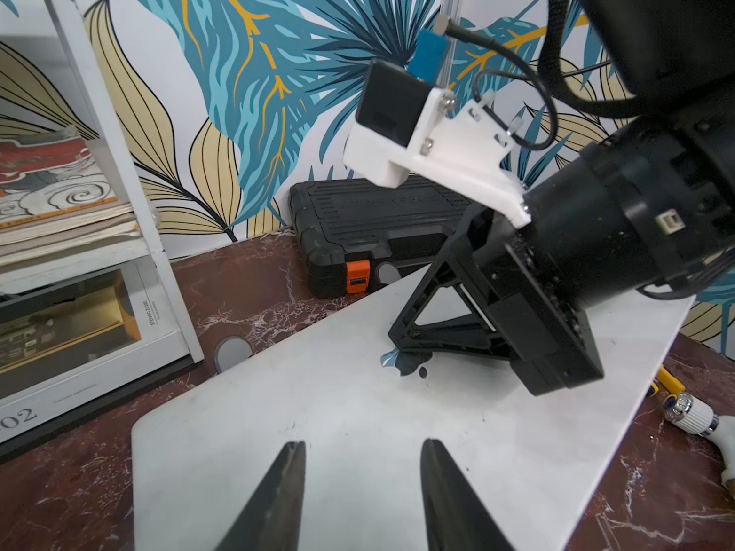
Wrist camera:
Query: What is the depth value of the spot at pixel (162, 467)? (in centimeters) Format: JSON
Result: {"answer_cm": 17.3}
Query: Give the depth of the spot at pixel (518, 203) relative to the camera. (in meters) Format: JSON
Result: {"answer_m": 0.133}
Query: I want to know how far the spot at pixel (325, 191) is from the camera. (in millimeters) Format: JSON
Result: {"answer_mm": 619}
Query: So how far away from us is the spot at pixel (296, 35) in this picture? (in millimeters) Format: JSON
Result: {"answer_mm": 538}
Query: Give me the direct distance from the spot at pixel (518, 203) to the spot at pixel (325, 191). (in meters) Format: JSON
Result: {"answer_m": 0.523}
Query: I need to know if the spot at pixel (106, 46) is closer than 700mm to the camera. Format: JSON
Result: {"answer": true}
